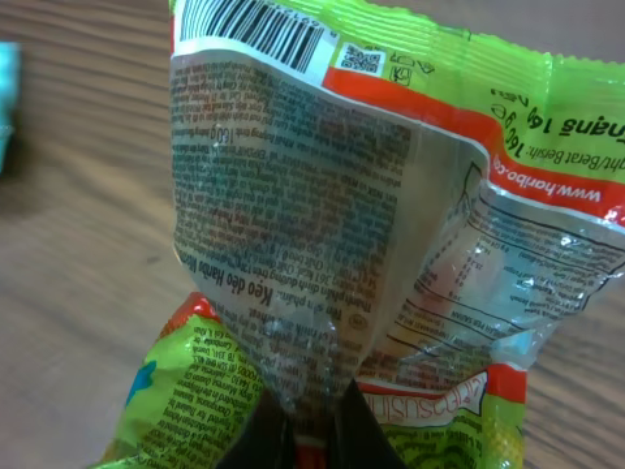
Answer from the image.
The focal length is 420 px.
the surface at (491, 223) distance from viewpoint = 0.103 meters
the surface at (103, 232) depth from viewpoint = 0.187 meters
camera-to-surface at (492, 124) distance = 0.104 meters
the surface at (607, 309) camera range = 0.153 meters
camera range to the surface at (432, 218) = 0.106 meters
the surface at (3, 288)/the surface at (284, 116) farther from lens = the surface at (3, 288)
